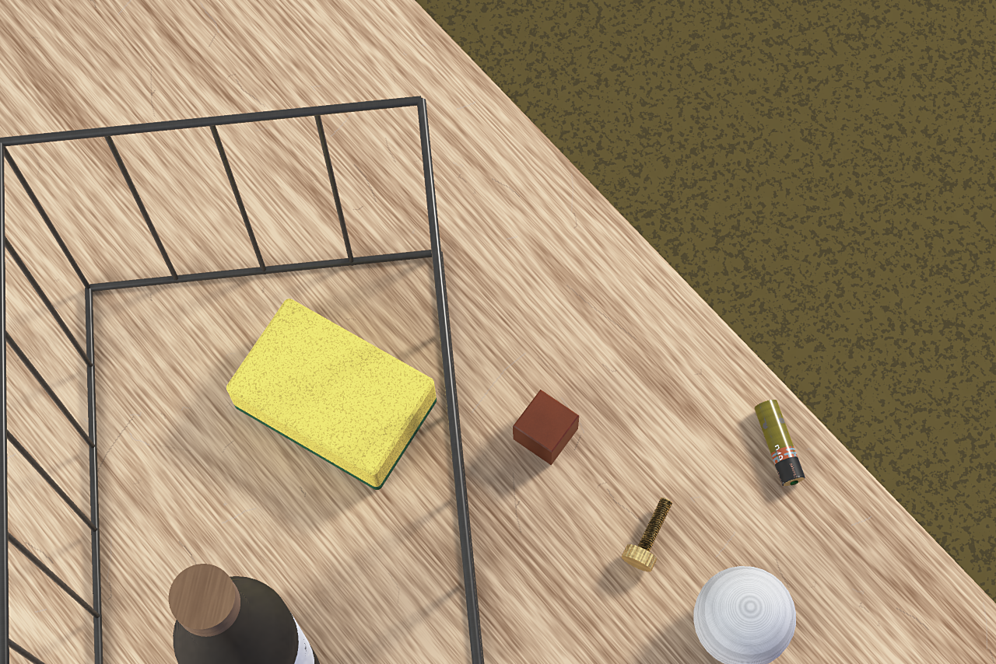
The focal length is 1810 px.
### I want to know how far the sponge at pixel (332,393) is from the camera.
About 1054 millimeters from the camera.

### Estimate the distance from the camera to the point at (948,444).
Roughly 2042 millimeters from the viewpoint.

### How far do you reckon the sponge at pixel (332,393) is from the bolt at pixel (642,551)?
That's roughly 201 millimeters.

